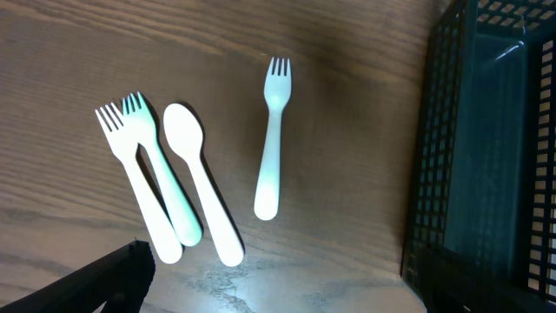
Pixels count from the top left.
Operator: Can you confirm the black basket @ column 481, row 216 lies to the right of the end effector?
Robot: Yes.
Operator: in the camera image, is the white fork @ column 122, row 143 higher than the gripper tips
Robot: Yes.
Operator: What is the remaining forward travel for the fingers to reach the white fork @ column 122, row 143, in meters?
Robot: 0.174 meters.
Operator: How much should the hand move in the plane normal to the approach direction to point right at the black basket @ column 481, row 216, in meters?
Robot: Right 0.193 meters, then down 0.096 meters.
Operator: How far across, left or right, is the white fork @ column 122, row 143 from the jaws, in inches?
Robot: Left 5.9 inches.
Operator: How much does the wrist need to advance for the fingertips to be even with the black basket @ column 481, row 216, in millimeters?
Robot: 145 millimeters.
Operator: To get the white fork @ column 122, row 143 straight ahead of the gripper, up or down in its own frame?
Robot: Down.
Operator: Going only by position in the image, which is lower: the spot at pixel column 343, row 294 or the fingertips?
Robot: The spot at pixel column 343, row 294.
